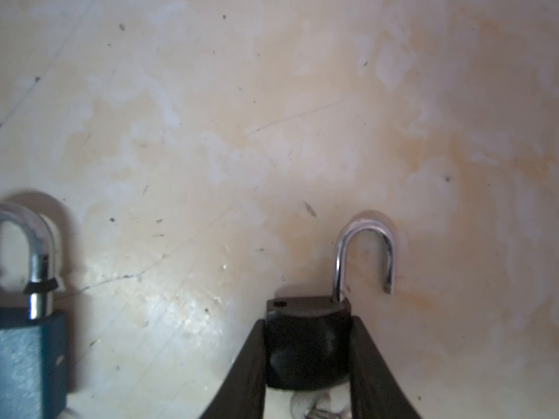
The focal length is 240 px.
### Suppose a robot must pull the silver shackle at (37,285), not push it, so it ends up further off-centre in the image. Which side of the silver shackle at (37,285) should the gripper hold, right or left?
left

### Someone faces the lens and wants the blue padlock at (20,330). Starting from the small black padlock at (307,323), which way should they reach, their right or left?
right

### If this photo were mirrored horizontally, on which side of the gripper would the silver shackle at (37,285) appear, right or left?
right

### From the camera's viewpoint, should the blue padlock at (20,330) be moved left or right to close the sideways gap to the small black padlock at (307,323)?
right

